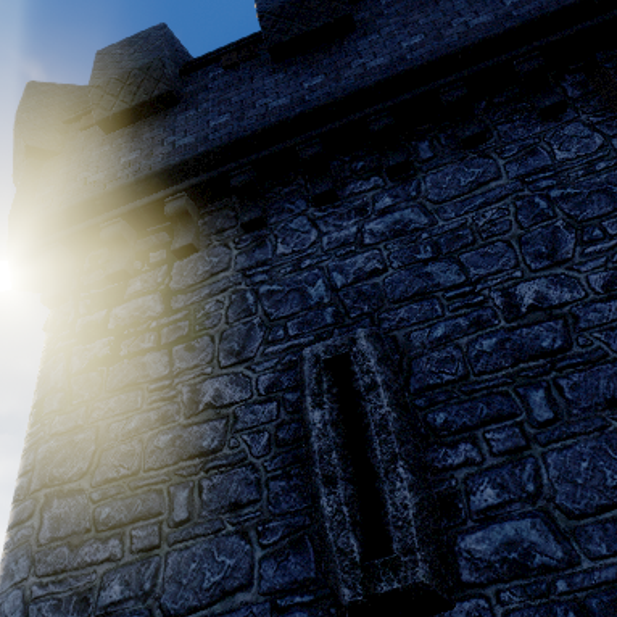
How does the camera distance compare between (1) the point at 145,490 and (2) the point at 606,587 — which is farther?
(1) the point at 145,490

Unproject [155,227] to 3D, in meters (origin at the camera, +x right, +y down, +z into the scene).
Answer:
(-2.18, -1.19, 7.67)

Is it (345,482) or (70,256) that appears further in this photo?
(70,256)

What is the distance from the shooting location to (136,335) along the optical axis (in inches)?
262

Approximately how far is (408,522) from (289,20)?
715 centimetres

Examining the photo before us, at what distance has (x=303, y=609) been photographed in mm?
4321

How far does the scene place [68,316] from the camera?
734 cm

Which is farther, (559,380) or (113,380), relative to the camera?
(113,380)

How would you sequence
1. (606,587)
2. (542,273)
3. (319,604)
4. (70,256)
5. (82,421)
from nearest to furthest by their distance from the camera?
(606,587), (319,604), (542,273), (82,421), (70,256)

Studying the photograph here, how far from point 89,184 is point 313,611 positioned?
657 cm

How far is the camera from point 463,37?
6.61 m

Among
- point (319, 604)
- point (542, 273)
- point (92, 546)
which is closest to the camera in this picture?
point (319, 604)

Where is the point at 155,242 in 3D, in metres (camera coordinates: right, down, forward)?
(-2.12, -0.96, 7.49)

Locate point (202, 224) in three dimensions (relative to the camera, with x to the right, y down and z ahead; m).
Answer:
(-1.45, -1.19, 7.32)

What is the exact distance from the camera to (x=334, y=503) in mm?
4414

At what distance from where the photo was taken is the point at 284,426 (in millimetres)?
5235

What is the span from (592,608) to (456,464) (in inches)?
53.2

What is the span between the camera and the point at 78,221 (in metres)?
7.77

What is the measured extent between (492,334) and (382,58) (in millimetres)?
4394

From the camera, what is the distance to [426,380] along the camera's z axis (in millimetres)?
4889

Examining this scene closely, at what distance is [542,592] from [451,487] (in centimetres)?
97

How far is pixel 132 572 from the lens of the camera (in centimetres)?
507

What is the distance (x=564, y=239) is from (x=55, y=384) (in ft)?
20.3
